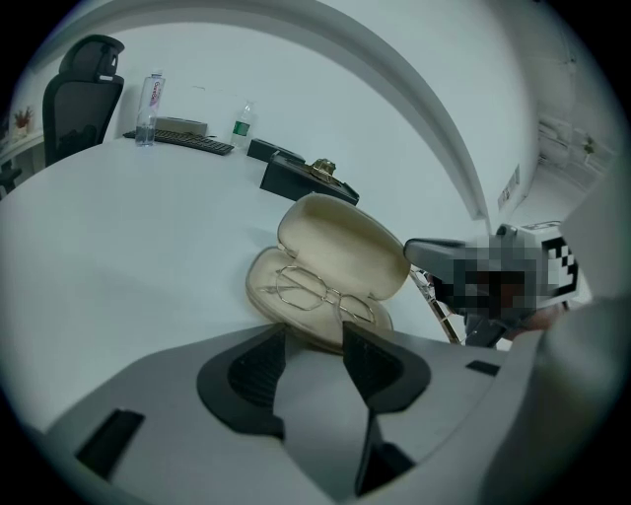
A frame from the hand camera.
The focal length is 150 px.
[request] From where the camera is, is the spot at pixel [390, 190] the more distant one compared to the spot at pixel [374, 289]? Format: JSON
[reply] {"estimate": true}
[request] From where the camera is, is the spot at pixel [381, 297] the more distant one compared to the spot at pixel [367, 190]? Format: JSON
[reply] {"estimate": false}
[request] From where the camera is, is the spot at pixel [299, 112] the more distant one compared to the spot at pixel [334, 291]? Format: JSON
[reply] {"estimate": true}
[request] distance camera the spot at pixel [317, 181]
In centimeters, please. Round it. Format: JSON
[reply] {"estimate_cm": 33}
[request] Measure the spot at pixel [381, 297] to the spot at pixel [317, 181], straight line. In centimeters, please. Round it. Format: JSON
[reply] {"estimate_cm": 28}
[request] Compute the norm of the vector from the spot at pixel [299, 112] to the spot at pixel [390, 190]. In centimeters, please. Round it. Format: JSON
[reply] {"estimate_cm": 72}
